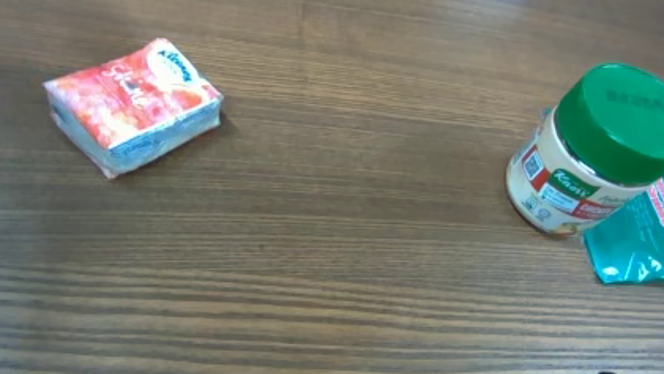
<question>Is pixel (160, 223) nearer to the point the photo was taken from than pixel (13, 21)? Yes or no?</question>
<answer>yes</answer>
<question>distance camera pixel (21, 147)
Report lengths in centimetres. Leave out the unit.</question>
<answer>26</answer>
<question>What's the camera's distance to pixel (26, 221)? Report lengths in centimetres. Leave out the unit.</question>
<answer>23</answer>
<question>Which is closer: pixel (179, 201), pixel (261, 19)?</question>
<answer>pixel (179, 201)</answer>
<question>Give me the depth of pixel (245, 128). Report lengths in centimetres. Leave out the unit.</question>
<answer>30</answer>
<question>dist pixel (21, 147) to pixel (179, 201)? Report lengths in centimetres. Leave out the unit.</question>
<answer>8</answer>
<question>Report the point-to-point distance between pixel (261, 19) and pixel (245, 128). Report lengths in centimetres. Leave out the unit.</question>
<answer>10</answer>
